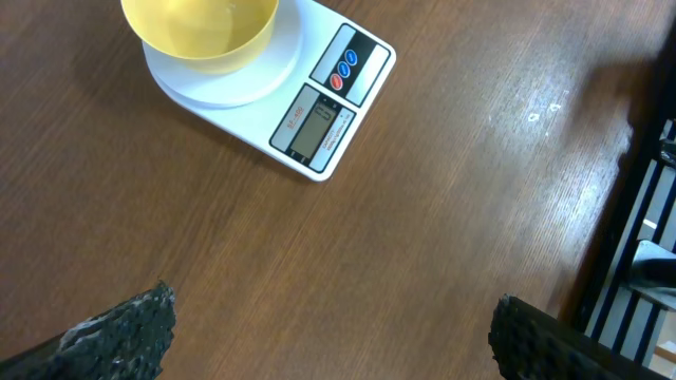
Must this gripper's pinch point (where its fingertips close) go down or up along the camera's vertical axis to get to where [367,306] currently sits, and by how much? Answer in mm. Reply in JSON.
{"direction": "down", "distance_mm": 70}

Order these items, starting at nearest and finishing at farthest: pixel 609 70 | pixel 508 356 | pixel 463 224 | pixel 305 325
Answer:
pixel 508 356
pixel 305 325
pixel 463 224
pixel 609 70

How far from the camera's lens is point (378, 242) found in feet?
1.036

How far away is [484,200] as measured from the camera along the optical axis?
0.328 m

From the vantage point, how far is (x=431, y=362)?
30.0cm

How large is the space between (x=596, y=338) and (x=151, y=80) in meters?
0.471

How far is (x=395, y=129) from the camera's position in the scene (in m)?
0.336

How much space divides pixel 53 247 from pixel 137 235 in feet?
0.241

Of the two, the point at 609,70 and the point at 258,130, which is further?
the point at 609,70

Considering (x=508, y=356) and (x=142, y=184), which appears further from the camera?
(x=142, y=184)

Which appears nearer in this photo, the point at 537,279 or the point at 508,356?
the point at 508,356

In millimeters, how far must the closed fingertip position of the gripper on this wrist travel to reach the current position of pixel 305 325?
223

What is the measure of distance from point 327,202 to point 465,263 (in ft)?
0.457

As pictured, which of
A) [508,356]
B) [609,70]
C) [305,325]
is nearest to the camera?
[508,356]

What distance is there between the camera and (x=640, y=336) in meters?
0.297

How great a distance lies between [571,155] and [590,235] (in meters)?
0.081

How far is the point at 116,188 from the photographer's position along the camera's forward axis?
312mm

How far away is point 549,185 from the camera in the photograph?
13.16 inches

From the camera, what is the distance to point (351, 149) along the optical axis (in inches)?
12.98

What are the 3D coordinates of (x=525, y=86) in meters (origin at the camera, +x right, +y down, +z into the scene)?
(0.193, -0.108, 0.352)

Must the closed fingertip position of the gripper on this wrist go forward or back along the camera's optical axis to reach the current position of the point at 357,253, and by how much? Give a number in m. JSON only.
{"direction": "forward", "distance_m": 0.218}

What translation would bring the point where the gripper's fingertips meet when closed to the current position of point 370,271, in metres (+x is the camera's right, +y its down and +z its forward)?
(0.030, 0.040, 0.216)

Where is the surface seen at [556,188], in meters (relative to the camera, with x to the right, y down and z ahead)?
(0.214, -0.002, 0.334)

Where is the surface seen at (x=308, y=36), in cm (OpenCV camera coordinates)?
(-2.8, -14.5, 32.2)

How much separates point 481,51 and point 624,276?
0.828 feet

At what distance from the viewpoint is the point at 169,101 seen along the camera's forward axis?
32.9cm

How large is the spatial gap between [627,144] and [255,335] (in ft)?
1.345
